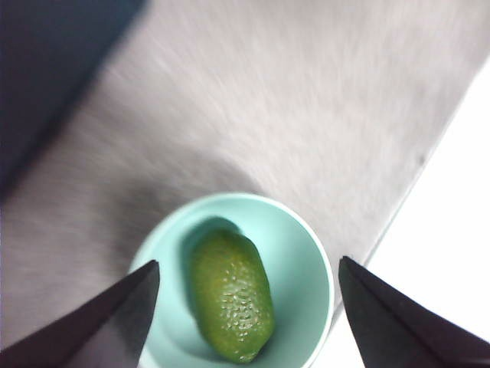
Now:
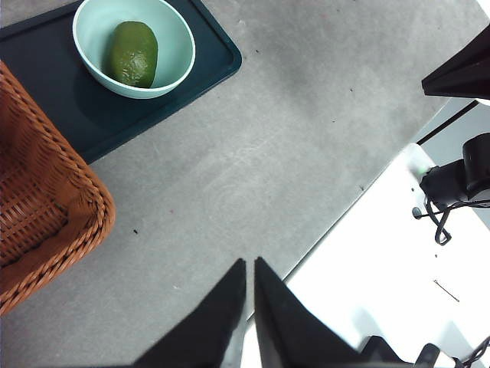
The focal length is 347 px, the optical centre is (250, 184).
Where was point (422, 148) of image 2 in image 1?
out of view
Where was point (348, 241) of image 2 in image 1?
[406, 262]
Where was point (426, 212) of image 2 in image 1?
out of view
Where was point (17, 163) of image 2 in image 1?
out of view
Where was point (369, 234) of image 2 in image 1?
[440, 239]
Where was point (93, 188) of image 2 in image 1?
out of view
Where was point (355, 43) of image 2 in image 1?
out of view
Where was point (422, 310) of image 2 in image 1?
out of view
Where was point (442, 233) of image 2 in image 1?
out of view
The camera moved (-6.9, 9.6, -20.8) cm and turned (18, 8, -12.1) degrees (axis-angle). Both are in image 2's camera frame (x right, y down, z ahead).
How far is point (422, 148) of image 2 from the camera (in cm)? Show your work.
Same point in image 1: out of view, so can't triangulate
Depth by eye ≈ 58.4 cm
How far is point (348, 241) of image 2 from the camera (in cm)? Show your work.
Same point in image 1: (406, 262)
Lens distortion: small
Without the rotation = (406, 262) rotated by (-18, -8, 12.1) degrees = (335, 412)
Parallax in y = 412 - 241 = 171 px
Pixels from centre = 412 - 184 = 228 px
Depth = (focal length · move down - pixels from centre · move ahead) / parallax = (347 · 9.6 - 228 · (-20.8)) / 171 = (3331.2 - (-4742.4)) / 171 = 8073.6 / 171 = 47.2 cm
